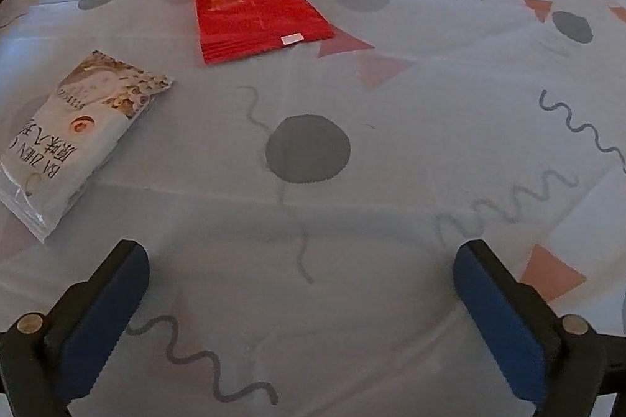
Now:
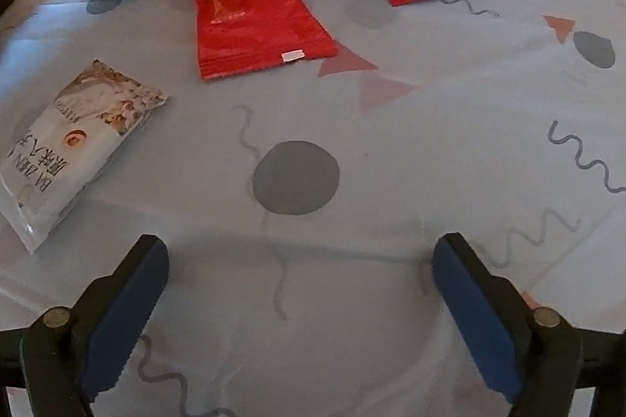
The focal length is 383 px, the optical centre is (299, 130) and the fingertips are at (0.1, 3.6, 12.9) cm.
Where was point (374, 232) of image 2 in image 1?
[389, 196]
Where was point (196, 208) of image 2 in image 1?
[210, 184]
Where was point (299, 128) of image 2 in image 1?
[306, 104]
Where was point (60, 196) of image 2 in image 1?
[69, 181]
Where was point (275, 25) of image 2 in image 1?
[272, 11]
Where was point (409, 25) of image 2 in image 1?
[399, 9]
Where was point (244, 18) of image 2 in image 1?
[242, 5]
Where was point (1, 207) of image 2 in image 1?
[5, 200]
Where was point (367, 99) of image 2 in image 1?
[367, 75]
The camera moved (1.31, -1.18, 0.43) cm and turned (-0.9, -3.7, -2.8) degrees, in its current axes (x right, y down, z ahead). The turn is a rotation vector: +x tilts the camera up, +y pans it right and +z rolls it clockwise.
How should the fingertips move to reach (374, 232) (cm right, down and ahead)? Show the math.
Match in image 1: (389, 196)
Lens distortion: small
Without the rotation = (389, 196) rotated by (0.9, 3.7, 2.8) degrees = (412, 196)
Shift in x = 412 - 374 = 38 px
Pixels from centre = 412 - 299 = 113 px
Depth = (focal length × move right - pixels from centre × move ahead) / shift = (383 × 1.31 - 113 × 0.43) / 38 = (501.73 - 48.59) / 38 = 453.14 / 38 = 11.9 cm
Right of the camera = (x - centre x) × depth / focal length = (374 - 299) × 11.9 / 383 = 2.3 cm
Down from the camera = (y - centre y) × depth / focal length = (232 - 130) × 11.9 / 383 = 3.2 cm
Offset = (right, down, depth) - fingertips = (2.3, 3.2, 11.9) - (0.1, 3.6, 12.9) = (2.2, -0.4, -1.0) cm
Would the fingertips close on that exact spot? maybe
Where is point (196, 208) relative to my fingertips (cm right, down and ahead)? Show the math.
Match in image 1: (210, 184)
Lens distortion: small
Without the rotation = (210, 184) rotated by (0.9, 3.7, 2.8) degrees = (234, 173)
Shift in x = 234 - 196 = 38 px
Pixels from centre = 234 - 299 = -65 px
Depth = (focal length × move right - pixels from centre × move ahead) / shift = (383 × 1.31 - (-65) × 0.43) / 38 = (501.73 - (-27.95)) / 38 = 529.68 / 38 = 13.9 cm
Right of the camera ≈ -3.9 cm
Down from the camera ≈ 2.9 cm
Offset = (right, down, depth) - fingertips = (-3.9, 2.9, 13.9) - (0.1, 3.6, 12.9) = (-4.0, -0.7, 1.0) cm
Would the fingertips close on that exact spot? maybe
